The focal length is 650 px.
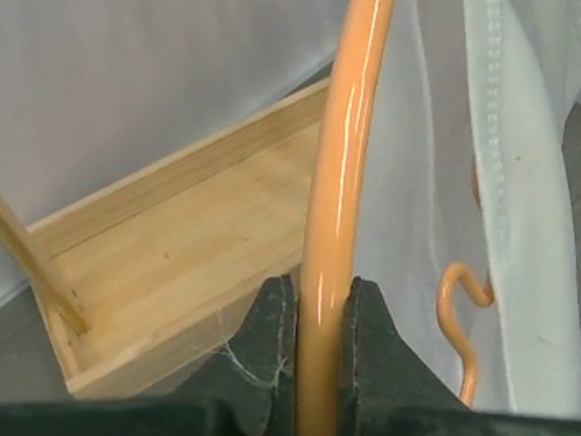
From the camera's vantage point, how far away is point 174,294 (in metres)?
0.696

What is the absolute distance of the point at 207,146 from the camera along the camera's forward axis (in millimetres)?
784

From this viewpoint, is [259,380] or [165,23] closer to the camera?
[259,380]

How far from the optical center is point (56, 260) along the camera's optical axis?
759 mm

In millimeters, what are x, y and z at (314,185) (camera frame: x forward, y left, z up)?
(134, -5, 7)

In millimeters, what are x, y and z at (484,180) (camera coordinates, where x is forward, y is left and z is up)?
(199, -61, 12)

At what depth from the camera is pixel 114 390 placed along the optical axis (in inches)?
24.14

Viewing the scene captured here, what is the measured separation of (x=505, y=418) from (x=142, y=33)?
759 millimetres

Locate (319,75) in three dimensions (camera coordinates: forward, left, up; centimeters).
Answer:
(93.3, -4.3, 20.6)

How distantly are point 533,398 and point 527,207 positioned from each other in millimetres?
67

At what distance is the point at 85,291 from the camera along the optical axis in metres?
0.722

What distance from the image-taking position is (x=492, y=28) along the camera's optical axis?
18.9 cm

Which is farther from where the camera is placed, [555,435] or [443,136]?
[443,136]

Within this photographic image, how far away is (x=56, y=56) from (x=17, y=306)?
0.278 metres

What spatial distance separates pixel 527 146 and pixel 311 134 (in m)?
0.635

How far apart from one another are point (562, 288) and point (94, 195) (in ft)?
2.069

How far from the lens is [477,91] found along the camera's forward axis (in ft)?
0.635

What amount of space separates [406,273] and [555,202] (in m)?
0.054

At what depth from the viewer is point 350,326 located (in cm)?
11.1

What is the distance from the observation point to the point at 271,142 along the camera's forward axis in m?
0.824

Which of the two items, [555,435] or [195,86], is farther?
[195,86]

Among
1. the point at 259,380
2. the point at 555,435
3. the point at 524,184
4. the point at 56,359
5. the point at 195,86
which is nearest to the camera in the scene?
the point at 555,435

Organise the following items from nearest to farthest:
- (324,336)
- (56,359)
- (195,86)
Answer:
1. (324,336)
2. (56,359)
3. (195,86)
